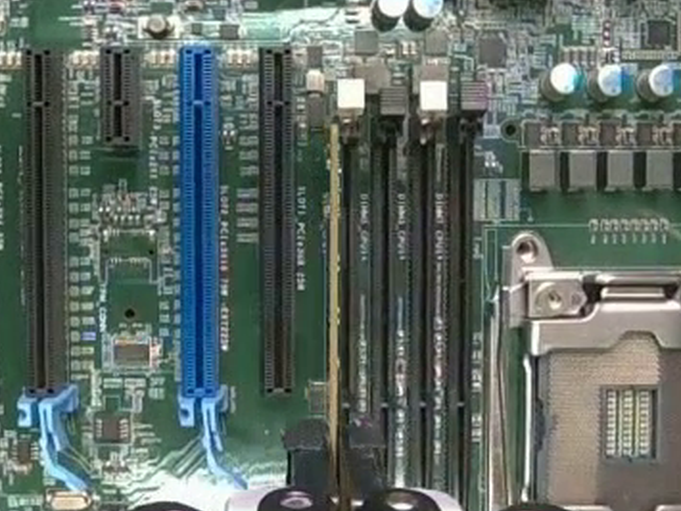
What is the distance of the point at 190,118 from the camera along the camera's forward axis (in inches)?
7.49

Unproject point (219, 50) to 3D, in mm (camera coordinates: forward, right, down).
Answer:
(199, -33, -55)

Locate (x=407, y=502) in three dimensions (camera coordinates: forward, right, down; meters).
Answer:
(0.113, 0.010, 0.036)

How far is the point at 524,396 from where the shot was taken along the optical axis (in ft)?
0.691

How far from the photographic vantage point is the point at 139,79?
193 mm

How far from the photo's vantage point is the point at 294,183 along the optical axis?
0.665 ft

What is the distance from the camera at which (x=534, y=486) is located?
212mm

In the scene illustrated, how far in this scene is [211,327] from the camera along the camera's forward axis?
199 millimetres

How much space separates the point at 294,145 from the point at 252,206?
0.79 inches

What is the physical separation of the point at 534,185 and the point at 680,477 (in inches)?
3.56

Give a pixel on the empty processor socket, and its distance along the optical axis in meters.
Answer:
[622,408], 0.213 meters

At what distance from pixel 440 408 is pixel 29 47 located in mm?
148

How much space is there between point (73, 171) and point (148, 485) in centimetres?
8.8

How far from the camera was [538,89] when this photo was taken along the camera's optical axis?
0.206m

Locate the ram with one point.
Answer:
(334, 292)

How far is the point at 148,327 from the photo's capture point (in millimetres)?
204
